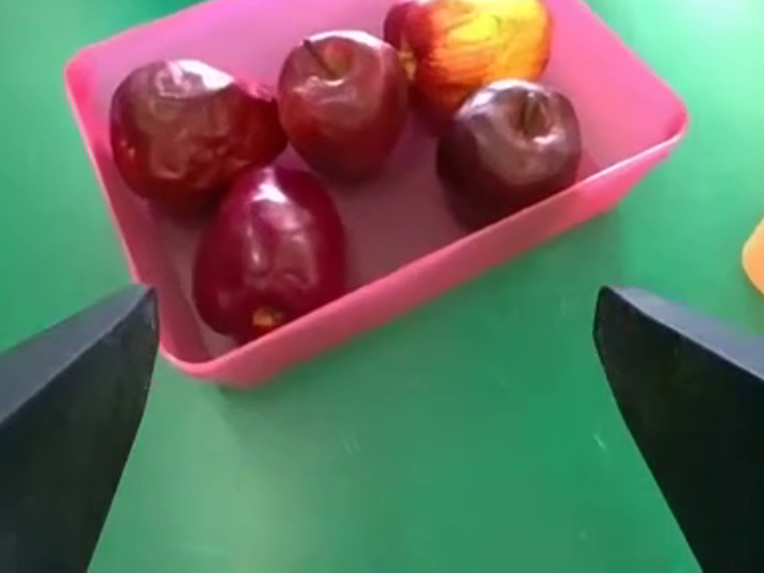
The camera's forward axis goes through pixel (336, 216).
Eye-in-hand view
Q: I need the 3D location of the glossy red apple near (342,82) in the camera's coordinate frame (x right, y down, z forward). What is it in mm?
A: (4, -61, 303)
